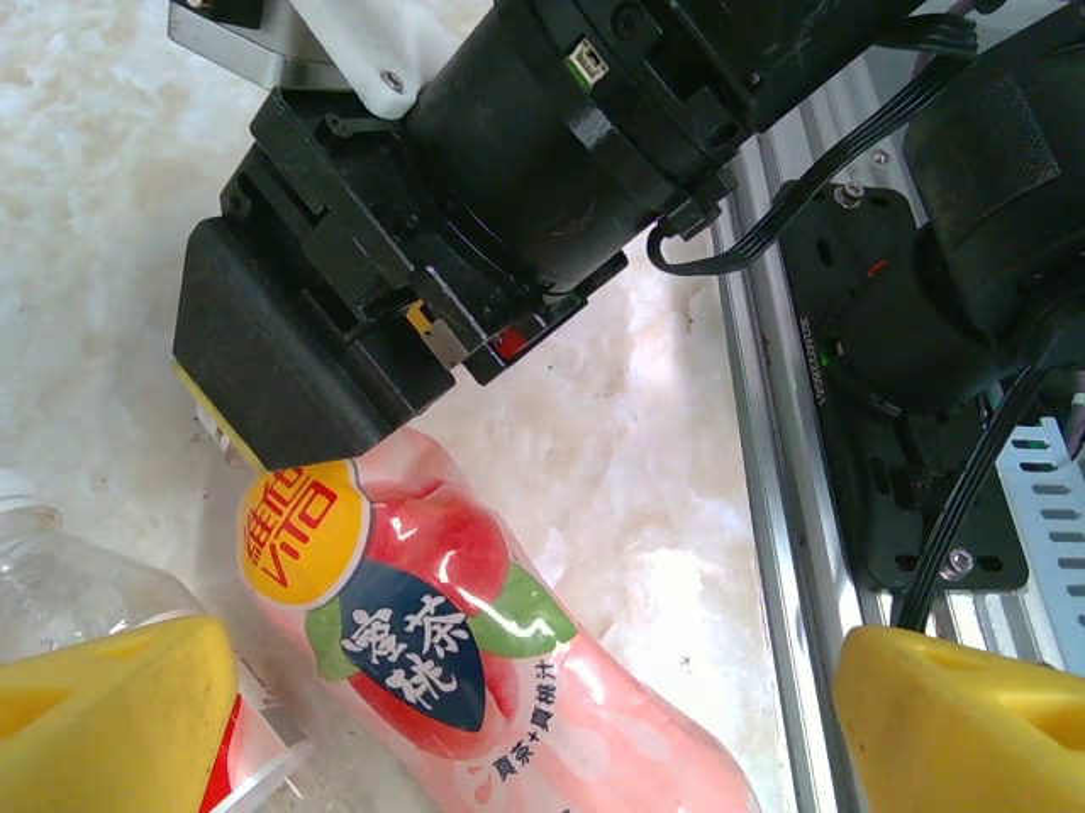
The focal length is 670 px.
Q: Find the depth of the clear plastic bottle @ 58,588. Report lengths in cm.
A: 17.6 cm
